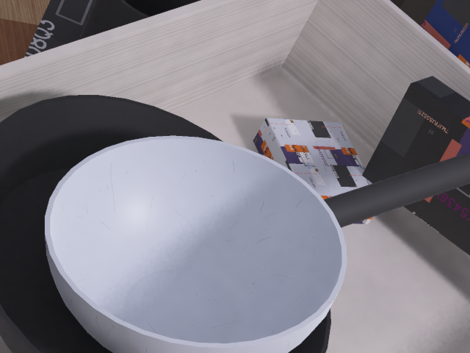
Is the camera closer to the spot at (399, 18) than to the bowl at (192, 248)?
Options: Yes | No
No
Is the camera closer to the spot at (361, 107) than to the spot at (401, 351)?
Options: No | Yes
No
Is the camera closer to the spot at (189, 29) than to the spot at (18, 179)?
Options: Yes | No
No
